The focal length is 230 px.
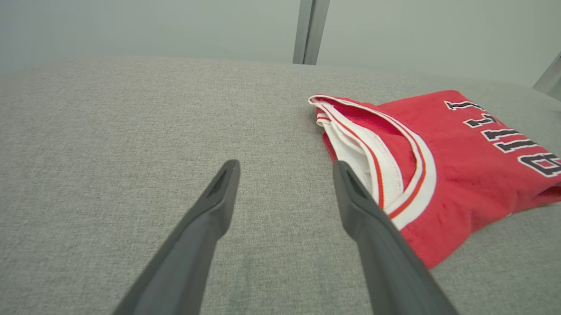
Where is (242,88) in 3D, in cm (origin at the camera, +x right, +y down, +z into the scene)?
(-4.9, -9.1, 30.0)

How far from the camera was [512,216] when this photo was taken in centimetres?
19.1

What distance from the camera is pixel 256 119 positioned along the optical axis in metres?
0.249

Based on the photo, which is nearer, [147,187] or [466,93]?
[147,187]

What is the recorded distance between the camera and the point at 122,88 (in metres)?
0.272

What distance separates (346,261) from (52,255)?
0.185m

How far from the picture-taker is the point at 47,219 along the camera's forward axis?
5.85 inches

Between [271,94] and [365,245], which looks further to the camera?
[271,94]

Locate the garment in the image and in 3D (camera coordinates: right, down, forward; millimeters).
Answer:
(450, 168), at (136, 9, 182)

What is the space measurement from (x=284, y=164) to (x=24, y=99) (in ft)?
1.007

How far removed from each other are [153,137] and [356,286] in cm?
20.6

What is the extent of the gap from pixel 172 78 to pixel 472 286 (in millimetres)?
369

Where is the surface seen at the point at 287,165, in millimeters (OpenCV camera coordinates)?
(6, 7, 207)

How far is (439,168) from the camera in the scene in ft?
0.600

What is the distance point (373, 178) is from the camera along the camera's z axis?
0.170 meters

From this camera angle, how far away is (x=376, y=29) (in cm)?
65.6

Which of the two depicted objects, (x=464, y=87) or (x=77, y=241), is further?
(x=464, y=87)

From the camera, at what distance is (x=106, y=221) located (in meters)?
0.153
